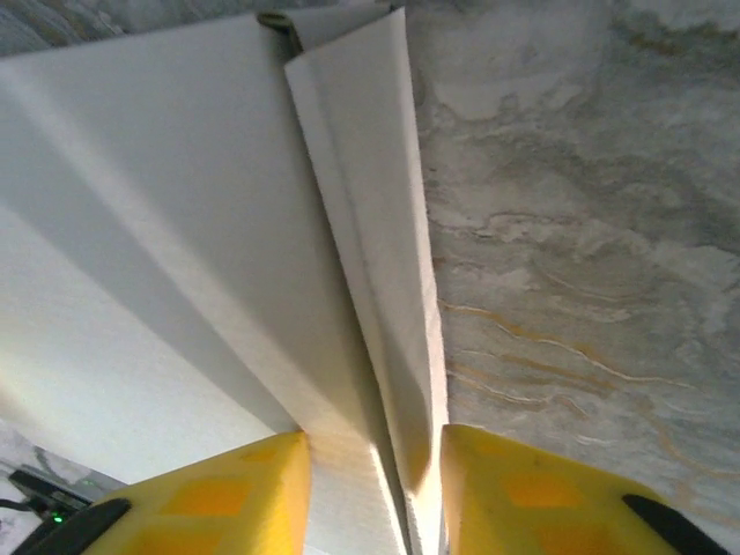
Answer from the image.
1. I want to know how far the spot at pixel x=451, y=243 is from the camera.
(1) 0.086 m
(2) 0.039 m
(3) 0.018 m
1
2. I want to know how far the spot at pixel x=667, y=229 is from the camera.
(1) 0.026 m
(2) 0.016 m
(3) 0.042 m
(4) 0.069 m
4
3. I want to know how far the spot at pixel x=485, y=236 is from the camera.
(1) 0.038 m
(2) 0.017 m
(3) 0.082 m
3
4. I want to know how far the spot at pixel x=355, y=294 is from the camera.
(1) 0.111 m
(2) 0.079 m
2
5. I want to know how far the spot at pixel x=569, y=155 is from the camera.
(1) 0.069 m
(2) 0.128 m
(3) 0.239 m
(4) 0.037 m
1
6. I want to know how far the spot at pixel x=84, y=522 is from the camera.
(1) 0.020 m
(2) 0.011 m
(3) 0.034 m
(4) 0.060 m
4
